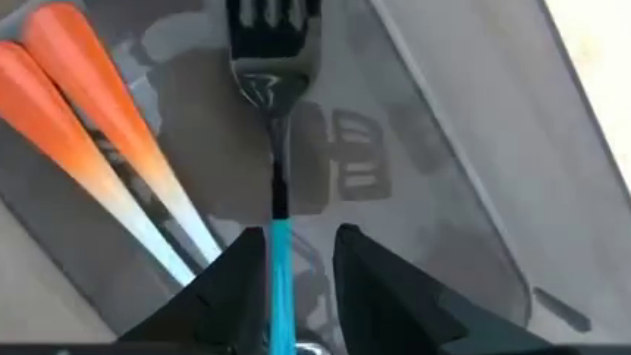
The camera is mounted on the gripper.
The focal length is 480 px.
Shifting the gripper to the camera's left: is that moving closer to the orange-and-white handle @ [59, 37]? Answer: yes
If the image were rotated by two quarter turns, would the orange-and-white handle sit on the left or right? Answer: right
